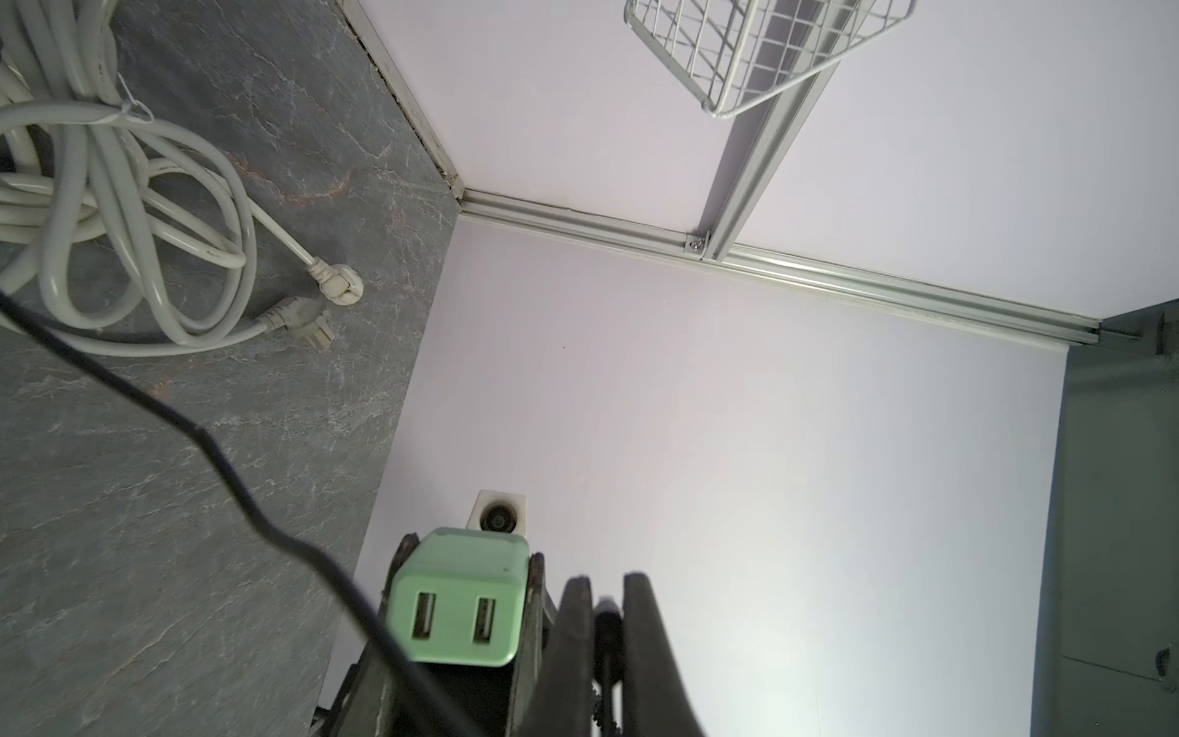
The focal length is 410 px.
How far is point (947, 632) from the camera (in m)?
0.574
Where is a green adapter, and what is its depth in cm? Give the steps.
Position in the image: (456, 594)
Endpoints: (391, 589), (523, 604)
Apparent span = √((523 - 391)² + (604 - 589)²) = 133 px
Actual span ≈ 3.9 cm
Depth = focal length · actual span / apparent span = 410 · 3.9 / 133 = 12.0 cm
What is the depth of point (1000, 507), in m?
0.594
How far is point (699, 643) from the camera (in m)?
0.583
